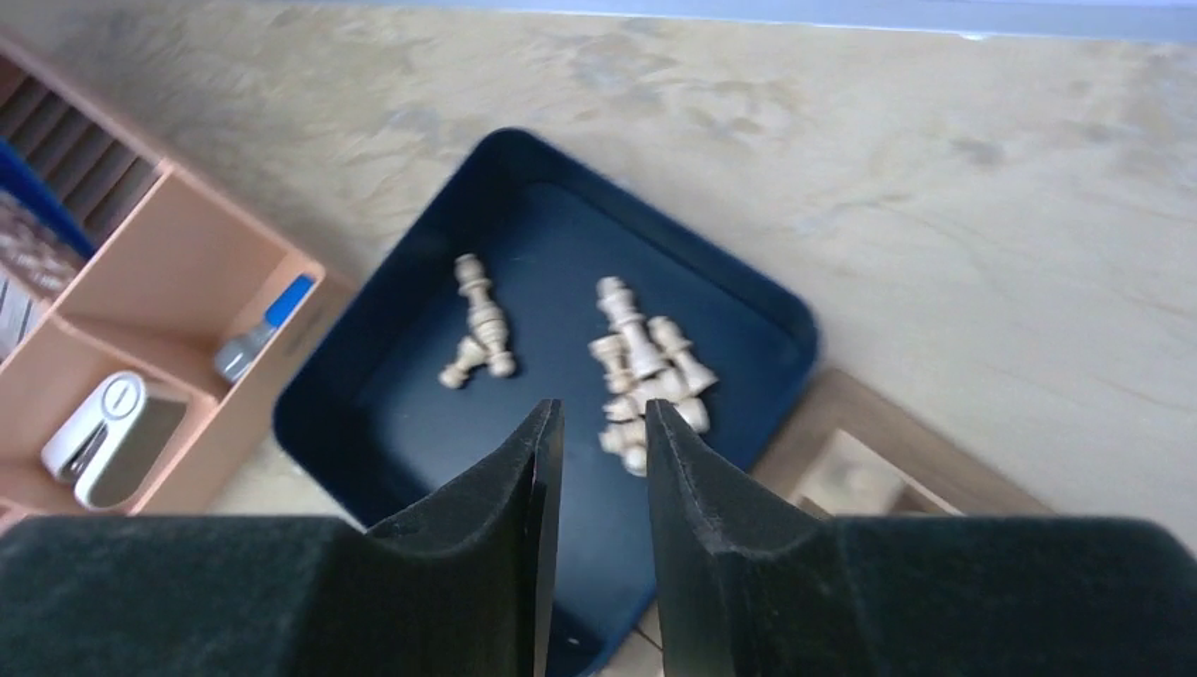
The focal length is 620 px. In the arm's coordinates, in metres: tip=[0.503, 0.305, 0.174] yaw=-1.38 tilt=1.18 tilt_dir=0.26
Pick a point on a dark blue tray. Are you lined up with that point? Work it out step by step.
Dark blue tray: at (384, 433)
Where the gripper would land if lowered vertically: (659, 465)
Gap right in the image ~ -0.143 m
Gap up in the image ~ 0.018 m
Image right, in the arm's axes = (cos(yaw), sin(yaw)) = (cos(-1.38), sin(-1.38)) = (0.190, -0.982)
Image up, in the arm's axes = (-sin(yaw), cos(yaw)) = (0.982, 0.190)
Move = gap right * image right + gap up * image up = -0.143 * (0.190, -0.982) + 0.018 * (0.982, 0.190) = (-0.009, 0.144) m
Goal = tip + move = (0.503, 0.305) + (-0.009, 0.144) = (0.494, 0.449) m
Distance to move = sqrt((-0.009)**2 + 0.144**2) = 0.144 m
Lined up (within 0.02 m)? 0.144 >= 0.02, so no
